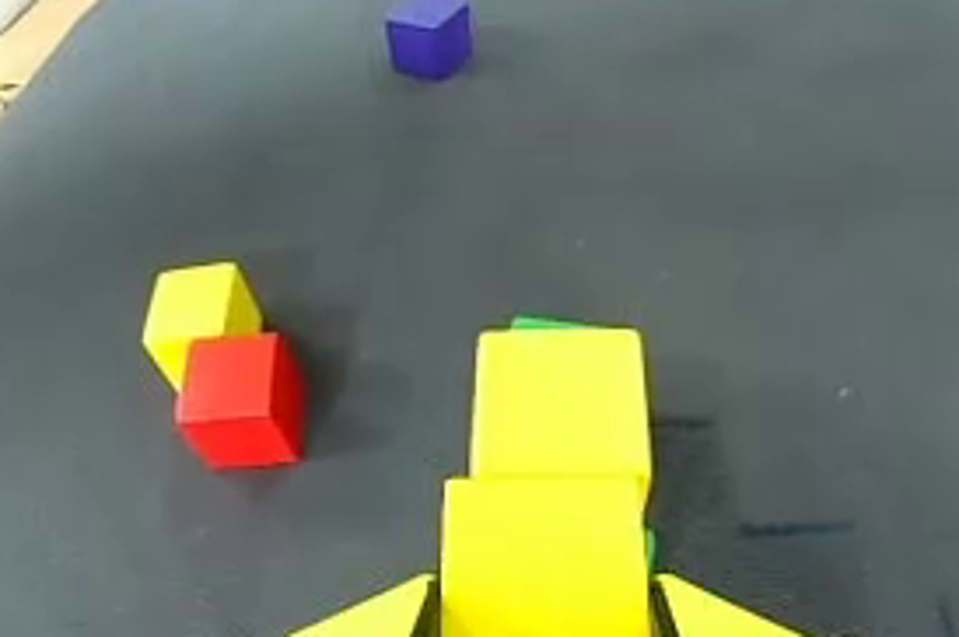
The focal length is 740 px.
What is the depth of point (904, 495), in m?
0.208
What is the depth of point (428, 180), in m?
0.294
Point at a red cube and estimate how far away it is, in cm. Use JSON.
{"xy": [243, 404], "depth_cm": 19.5}
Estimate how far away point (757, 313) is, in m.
0.253
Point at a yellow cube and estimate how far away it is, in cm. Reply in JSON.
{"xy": [544, 572], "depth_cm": 10.2}
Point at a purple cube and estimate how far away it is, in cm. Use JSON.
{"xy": [428, 29], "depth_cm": 31.9}
